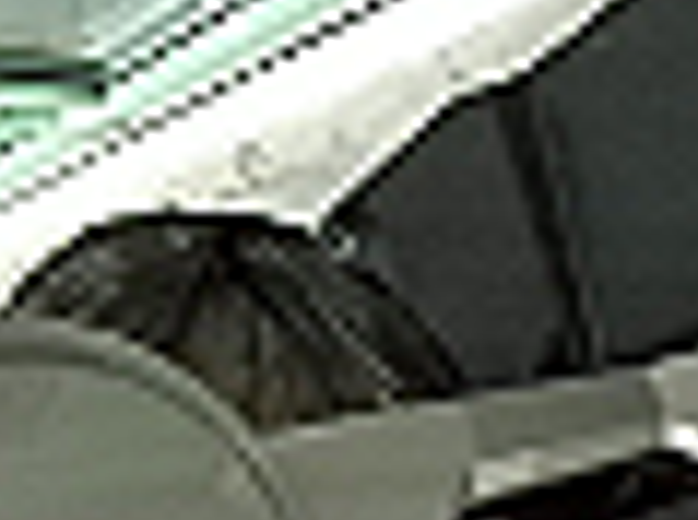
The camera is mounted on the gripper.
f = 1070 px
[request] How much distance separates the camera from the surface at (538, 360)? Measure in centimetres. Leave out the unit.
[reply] 66.3
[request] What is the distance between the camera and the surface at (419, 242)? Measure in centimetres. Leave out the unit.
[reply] 74.9
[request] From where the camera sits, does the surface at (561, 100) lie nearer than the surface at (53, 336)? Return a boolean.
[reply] False
